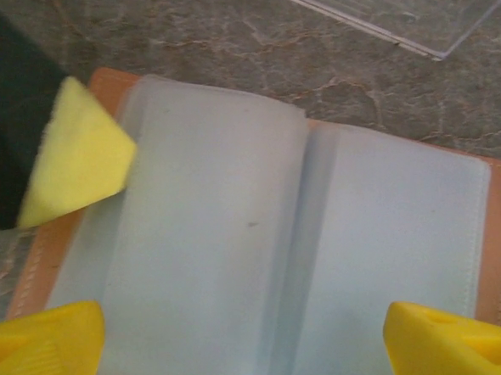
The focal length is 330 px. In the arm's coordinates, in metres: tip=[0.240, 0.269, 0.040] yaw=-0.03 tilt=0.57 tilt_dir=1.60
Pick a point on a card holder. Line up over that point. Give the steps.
Card holder: pixel (308, 247)
Where the gripper would land: (245, 313)
Gap right in the picture ~ 0.019 m
Gap up in the picture ~ 0.020 m
Picture right, in the arm's axes = (cos(yaw), sin(yaw)) = (cos(-0.03), sin(-0.03)) = (1.000, -0.030)
Picture up, in the arm's axes = (-sin(yaw), cos(yaw)) = (0.030, 1.000)
Move = gap right * picture right + gap up * picture up = 0.019 * (1.000, -0.030) + 0.020 * (0.030, 1.000) = (0.020, 0.019) m
New position = tip + move = (0.240, 0.269) + (0.020, 0.019) = (0.260, 0.288) m
Length of the move = sqrt(0.020**2 + 0.019**2) = 0.028 m
Already lined up (within 0.02 m)? 0.028 >= 0.02, so no
